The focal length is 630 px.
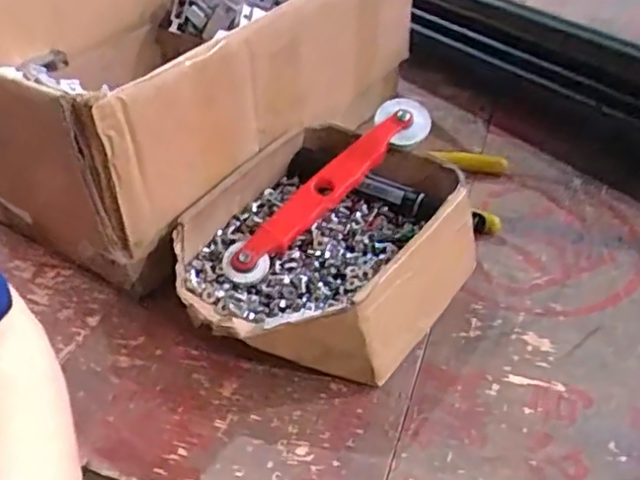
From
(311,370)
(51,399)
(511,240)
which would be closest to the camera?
(51,399)

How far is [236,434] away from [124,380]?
8.6 cm

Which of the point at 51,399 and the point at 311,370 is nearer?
the point at 51,399

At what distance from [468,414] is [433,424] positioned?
0.077 feet

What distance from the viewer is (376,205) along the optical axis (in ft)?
1.623

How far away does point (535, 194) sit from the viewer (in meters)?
0.550

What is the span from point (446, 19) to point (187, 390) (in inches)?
18.96

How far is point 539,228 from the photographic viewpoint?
0.507 m

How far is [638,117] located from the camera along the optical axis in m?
0.556

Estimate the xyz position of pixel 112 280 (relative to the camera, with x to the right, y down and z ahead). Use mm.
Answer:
(-152, 30, 462)

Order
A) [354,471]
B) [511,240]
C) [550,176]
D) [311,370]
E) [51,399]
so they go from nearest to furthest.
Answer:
[51,399] → [354,471] → [311,370] → [511,240] → [550,176]

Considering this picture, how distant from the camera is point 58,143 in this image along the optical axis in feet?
1.244

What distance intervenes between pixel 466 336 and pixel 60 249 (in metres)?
0.307

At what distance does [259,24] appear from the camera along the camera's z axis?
43.7cm

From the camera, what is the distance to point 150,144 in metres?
0.390

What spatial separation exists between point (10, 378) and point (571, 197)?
1.472 feet

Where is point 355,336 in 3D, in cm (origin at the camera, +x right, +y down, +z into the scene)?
(2.0, 5.6, 36.7)

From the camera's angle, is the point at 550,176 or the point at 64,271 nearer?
the point at 64,271

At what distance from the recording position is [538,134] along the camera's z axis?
62.9 cm

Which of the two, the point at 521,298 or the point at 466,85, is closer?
the point at 521,298

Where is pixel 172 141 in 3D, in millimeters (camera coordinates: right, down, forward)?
(-94, -62, 399)

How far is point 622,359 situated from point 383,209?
19.6 centimetres

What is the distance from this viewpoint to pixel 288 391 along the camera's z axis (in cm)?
39.9
